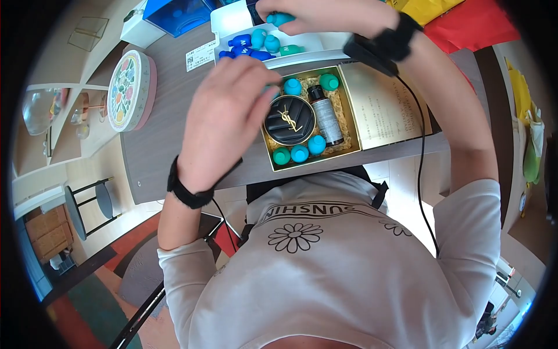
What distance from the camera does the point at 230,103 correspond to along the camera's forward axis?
12.6 centimetres

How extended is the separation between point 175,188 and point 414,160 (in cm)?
118.8

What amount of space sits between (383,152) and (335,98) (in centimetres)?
13.1

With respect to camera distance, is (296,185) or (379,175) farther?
(379,175)

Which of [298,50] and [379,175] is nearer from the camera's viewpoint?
[298,50]

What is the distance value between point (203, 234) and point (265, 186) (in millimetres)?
671

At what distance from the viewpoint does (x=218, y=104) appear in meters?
0.126

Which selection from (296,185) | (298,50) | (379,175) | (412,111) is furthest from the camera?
(379,175)

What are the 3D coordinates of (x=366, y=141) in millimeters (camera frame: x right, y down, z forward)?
(113, -51, 229)

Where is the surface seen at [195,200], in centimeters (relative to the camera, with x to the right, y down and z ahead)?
(-9.8, 2.4, 17.6)

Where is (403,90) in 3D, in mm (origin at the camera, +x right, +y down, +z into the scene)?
(176, -131, 200)

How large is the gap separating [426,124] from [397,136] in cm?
6.0

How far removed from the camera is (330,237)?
0.180 metres

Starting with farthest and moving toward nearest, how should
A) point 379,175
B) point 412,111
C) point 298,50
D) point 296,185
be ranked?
point 379,175 > point 296,185 > point 298,50 > point 412,111

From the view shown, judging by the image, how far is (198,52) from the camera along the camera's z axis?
10.65 inches

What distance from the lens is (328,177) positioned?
1.285 feet

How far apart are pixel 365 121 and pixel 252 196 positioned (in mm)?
323

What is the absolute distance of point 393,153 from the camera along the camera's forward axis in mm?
286

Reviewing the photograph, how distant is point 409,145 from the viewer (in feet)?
0.917

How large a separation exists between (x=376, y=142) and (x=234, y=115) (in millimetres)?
194

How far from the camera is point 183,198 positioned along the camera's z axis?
0.172 metres

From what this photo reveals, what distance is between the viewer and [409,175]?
0.931 meters
